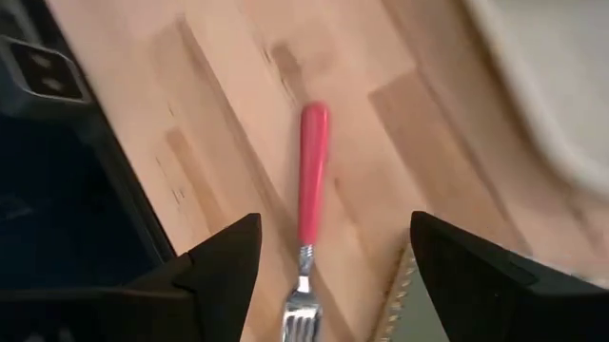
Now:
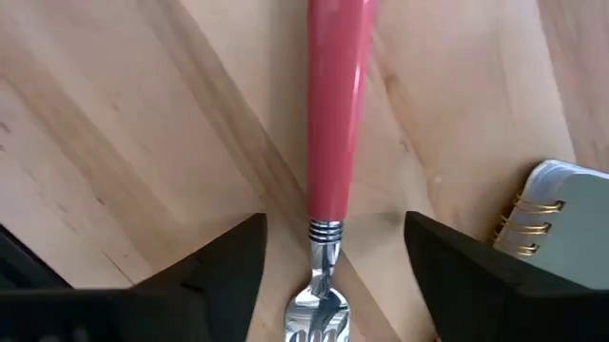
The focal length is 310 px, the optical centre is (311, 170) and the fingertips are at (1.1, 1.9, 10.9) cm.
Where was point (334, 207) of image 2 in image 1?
[313, 238]
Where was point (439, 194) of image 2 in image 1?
[364, 240]
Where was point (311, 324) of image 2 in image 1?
[298, 311]
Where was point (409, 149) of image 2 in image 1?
[348, 217]
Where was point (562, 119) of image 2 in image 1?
[423, 203]
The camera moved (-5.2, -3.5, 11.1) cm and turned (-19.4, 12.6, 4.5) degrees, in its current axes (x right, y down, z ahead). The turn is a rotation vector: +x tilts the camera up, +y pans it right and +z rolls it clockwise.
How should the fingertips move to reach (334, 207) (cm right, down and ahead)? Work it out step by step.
Same point in image 1: (313, 238)
Lens distortion: small
Without the rotation = (313, 238) rotated by (19.4, -12.6, -4.5) degrees = (245, 134)
Parallax in x = 245 - 334 = -89 px
Pixels from centre = 245 - 311 = -66 px
Depth = (focal length × move right - pixels from centre × move ahead) / parallax = (310 × (-5.2) - (-66) × 11.1) / (-89) = (-1612 - (-732.6)) / (-89) = -879.4 / (-89) = 9.9 cm
Right of the camera = (x - centre x) × depth / focal length = (334 - 311) × 9.9 / 310 = 0.7 cm
Down from the camera = (y - centre y) × depth / focal length = (207 - 170) × 9.9 / 310 = 1.2 cm
Offset = (right, down, depth) - fingertips = (0.7, 1.2, 9.9) - (1.1, 1.9, 10.9) = (-0.4, -0.7, -1.0) cm
Would closing now pinch that exact spot? maybe
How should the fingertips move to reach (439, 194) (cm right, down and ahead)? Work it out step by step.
Same point in image 1: (364, 240)
Lens distortion: small
Without the rotation = (364, 240) rotated by (19.4, -12.6, -4.5) degrees = (295, 132)
Parallax in x = 295 - 439 = -144 px
Pixels from centre = 295 - 311 = -16 px
Depth = (focal length × move right - pixels from centre × move ahead) / parallax = (310 × (-5.2) - (-16) × 11.1) / (-144) = (-1612 - (-177.6)) / (-144) = -1434.4 / (-144) = 10.0 cm
Right of the camera = (x - centre x) × depth / focal length = (439 - 311) × 10.0 / 310 = 4.1 cm
Down from the camera = (y - centre y) × depth / focal length = (194 - 170) × 10.0 / 310 = 0.8 cm
Offset = (right, down, depth) - fingertips = (4.1, 0.8, 10.0) - (1.1, 1.9, 10.9) = (3.0, -1.1, -0.9) cm
Would closing now pinch that exact spot? maybe
